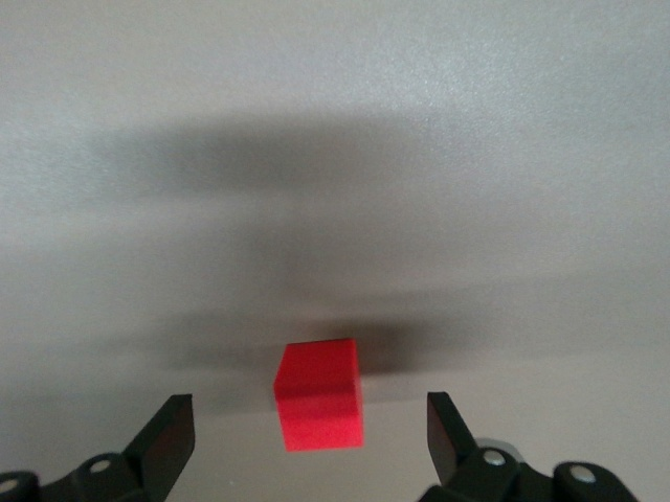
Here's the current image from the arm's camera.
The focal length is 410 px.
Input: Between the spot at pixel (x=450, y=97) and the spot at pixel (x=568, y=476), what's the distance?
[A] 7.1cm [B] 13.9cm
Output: B
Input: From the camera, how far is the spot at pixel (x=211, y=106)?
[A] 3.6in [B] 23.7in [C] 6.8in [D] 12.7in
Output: C
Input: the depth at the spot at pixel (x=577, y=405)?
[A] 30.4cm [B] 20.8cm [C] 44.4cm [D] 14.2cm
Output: B
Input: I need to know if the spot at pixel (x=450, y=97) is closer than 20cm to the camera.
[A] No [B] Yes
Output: B
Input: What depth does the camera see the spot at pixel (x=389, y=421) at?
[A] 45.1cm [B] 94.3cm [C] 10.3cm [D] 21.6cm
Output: D
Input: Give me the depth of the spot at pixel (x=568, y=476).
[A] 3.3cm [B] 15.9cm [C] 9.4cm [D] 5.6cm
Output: C
